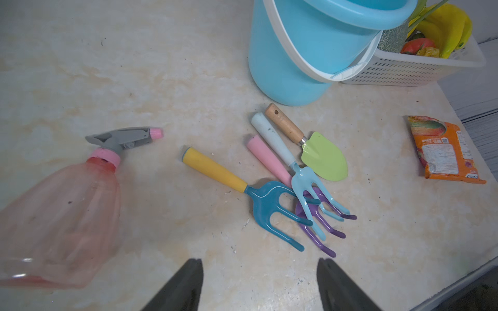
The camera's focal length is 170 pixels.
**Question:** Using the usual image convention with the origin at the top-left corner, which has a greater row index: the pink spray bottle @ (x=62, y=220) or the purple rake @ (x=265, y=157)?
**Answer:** The pink spray bottle.

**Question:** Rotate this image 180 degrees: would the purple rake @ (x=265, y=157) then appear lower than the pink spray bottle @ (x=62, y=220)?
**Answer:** Yes.

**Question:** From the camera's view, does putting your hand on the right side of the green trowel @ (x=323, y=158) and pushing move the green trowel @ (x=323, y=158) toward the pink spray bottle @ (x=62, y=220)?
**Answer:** Yes.

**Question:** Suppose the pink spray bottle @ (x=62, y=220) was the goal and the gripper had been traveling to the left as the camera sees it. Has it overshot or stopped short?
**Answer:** Stopped short.

